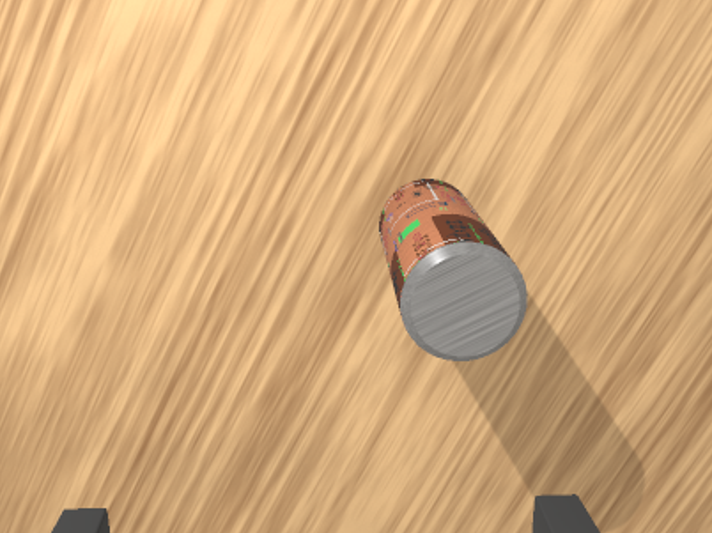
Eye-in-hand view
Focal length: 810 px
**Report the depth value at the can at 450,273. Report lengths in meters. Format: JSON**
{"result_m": 0.331}

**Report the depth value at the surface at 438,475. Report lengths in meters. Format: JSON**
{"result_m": 0.515}

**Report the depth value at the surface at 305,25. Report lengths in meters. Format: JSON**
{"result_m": 0.428}

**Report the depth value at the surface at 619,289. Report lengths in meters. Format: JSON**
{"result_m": 0.481}

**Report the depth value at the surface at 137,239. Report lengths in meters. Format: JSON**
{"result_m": 0.459}

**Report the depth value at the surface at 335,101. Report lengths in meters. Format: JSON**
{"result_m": 0.441}

